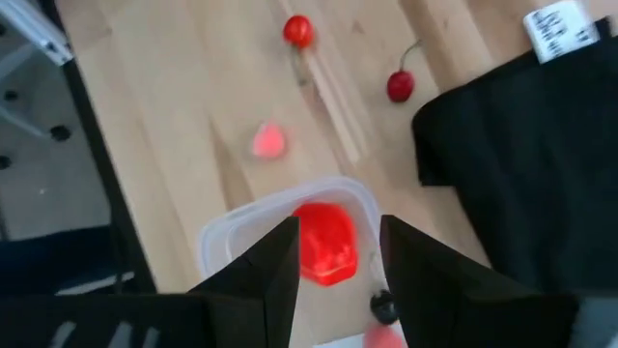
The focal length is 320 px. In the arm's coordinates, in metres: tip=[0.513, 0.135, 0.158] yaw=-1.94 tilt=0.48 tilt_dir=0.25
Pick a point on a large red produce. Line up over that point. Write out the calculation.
Large red produce: at (323, 241)
Going straight down, the gripper lands at: (382, 202)
Error right in the picture ~ -0.034 m
Error up in the picture ~ -0.023 m
Picture right, in the arm's axes = (cos(yaw), sin(yaw)) = (cos(-1.94), sin(-1.94)) = (-0.361, -0.933)
Picture up, in the arm's axes = (-sin(yaw), cos(yaw)) = (0.933, -0.361)
Move = error right * picture right + error up * picture up = -0.034 * (-0.361, -0.933) + (-0.023) * (0.933, -0.361) = (-0.009, 0.040) m
Target = tip + move = (0.513, 0.135) + (-0.009, 0.040) = (0.504, 0.175) m
Distance to move = sqrt((-0.009)**2 + 0.040**2) = 0.041 m
Lined up before moving (within 0.02 m)? 0.041 >= 0.02, so no
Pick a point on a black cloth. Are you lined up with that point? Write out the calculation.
Black cloth: at (522, 145)
Going straight down, the gripper lands at: (382, 202)
Error right in the picture ~ 0.099 m
Error up in the picture ~ 0.043 m
Picture right, in the arm's axes = (cos(yaw), sin(yaw)) = (cos(-1.94), sin(-1.94)) = (-0.361, -0.933)
Picture up, in the arm's axes = (-sin(yaw), cos(yaw)) = (0.933, -0.361)
Move = error right * picture right + error up * picture up = 0.099 * (-0.361, -0.933) + 0.043 * (0.933, -0.361) = (0.004, -0.108) m
Target = tip + move = (0.513, 0.135) + (0.004, -0.108) = (0.517, 0.027) m
Distance to move = sqrt(0.004**2 + (-0.108)**2) = 0.108 m
Lined up (within 0.02 m)? 0.108 >= 0.02, so no
